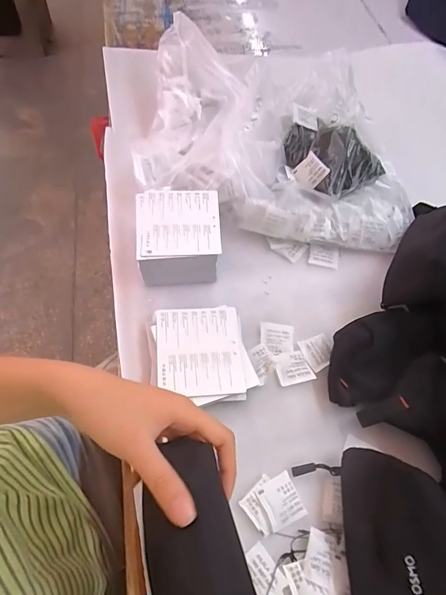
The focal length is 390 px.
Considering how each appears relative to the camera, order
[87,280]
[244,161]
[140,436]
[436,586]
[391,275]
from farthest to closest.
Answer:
[87,280], [244,161], [391,275], [436,586], [140,436]

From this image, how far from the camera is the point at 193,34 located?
62.2cm

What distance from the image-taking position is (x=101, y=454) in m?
0.46

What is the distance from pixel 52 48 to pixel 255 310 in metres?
2.40

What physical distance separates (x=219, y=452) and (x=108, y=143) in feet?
1.65

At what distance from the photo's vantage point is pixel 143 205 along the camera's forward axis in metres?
0.48

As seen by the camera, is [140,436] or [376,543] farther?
[376,543]

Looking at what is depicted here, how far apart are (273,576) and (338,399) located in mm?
172

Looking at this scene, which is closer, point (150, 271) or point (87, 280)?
point (150, 271)

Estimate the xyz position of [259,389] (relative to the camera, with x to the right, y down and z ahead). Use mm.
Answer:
(40, 101, 432)

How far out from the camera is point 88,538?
37.5cm

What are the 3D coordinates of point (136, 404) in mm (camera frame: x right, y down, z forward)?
(-62, 76, 280)

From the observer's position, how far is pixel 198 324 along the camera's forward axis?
0.44m

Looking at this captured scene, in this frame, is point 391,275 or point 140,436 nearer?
point 140,436

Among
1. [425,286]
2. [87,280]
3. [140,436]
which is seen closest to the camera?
[140,436]

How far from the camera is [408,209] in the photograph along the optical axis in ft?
1.87

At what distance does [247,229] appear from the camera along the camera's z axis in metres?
0.53

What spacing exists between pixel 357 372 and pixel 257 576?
0.21 metres

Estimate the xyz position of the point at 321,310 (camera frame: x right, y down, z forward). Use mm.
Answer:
(122, 17, 489)

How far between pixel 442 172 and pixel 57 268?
1215 millimetres

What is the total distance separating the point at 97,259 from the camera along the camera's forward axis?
1426 mm

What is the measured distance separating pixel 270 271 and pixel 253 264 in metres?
0.03

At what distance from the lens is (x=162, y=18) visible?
83.5cm
